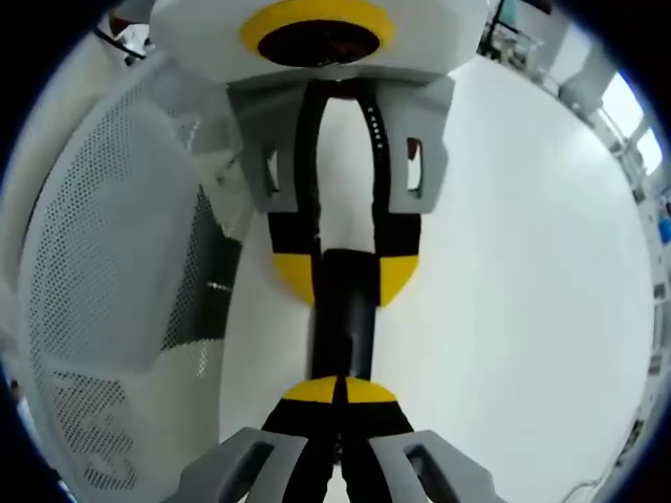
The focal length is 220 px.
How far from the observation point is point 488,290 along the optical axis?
0.480 feet

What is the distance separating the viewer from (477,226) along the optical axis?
159 mm

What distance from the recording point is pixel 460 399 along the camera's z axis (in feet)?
0.419

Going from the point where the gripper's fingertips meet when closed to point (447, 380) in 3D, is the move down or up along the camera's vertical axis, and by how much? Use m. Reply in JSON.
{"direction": "down", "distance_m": 0.027}

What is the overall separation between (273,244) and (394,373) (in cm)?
11.5

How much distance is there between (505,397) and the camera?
4.83 inches

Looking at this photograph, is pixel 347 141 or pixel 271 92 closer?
pixel 271 92

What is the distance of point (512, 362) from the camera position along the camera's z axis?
0.427 feet

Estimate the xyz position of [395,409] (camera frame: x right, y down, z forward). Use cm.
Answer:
(2.2, 5.4, 7.0)

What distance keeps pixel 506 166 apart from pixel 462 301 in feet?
0.564

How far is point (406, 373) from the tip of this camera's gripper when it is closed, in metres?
0.042

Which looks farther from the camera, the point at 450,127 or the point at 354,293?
the point at 450,127

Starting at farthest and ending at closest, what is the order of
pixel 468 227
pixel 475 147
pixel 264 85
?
pixel 475 147
pixel 468 227
pixel 264 85

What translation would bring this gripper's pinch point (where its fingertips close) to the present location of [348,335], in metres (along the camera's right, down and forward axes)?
(-0.004, -0.014, 0.004)

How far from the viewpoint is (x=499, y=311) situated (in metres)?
0.142

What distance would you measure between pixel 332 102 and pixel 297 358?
264 mm

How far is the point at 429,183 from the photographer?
0.087m

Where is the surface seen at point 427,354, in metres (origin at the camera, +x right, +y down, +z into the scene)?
(0.064, 0.061, 0.139)

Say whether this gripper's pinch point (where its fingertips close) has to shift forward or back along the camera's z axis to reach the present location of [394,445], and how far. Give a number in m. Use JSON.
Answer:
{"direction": "back", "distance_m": 0.080}

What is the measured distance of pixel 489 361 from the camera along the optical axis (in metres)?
0.133

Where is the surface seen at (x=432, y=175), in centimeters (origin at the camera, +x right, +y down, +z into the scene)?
(4.1, -4.0, 8.4)

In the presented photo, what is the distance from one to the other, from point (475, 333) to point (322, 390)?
0.123 metres

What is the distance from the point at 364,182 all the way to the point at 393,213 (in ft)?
0.292

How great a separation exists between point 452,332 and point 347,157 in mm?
169

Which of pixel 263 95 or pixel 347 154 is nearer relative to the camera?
pixel 263 95

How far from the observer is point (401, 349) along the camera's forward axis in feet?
0.464

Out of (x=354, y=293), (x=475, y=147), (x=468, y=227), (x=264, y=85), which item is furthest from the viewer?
(x=475, y=147)
